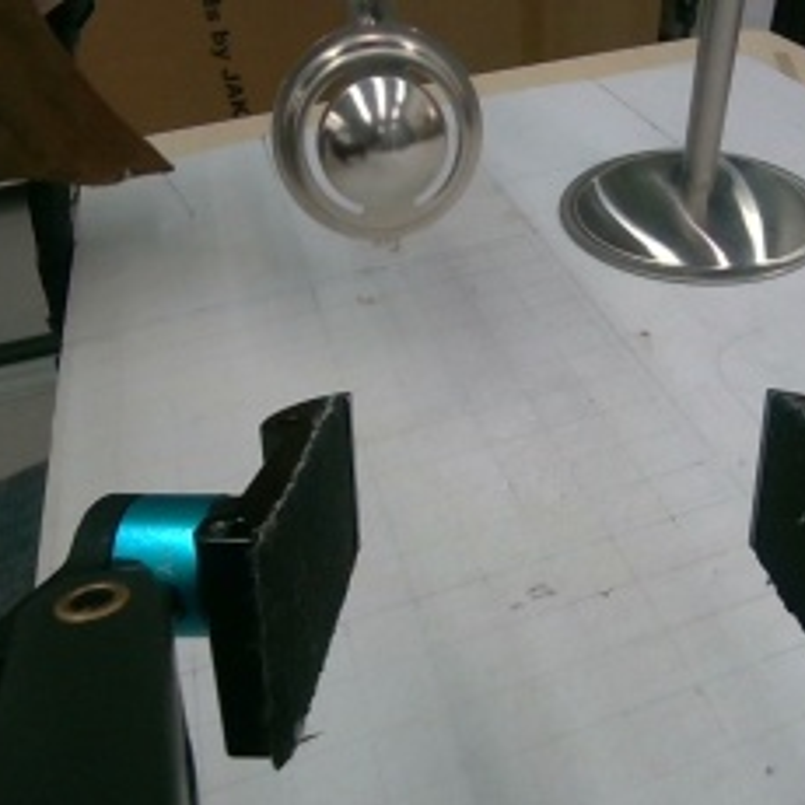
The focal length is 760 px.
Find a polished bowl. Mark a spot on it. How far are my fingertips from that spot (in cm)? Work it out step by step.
Where the fingertips would meet: pixel (538, 463), depth ≈ 11.2 cm
Polished bowl: pixel (379, 131), depth ≈ 24.7 cm
Forward = object depth - fingertip depth = 24.7 - 11.2 = 13.5 cm
Right of the fingertips ≈ -4.1 cm
Down from the fingertips ≈ -10.0 cm
Distance = √(forward² + right² + down²) = √(13.5² + (-4.1)² + (-10.0)²) = 17.3 cm
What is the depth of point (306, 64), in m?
0.247
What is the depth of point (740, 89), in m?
0.553
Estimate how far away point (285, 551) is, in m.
0.076
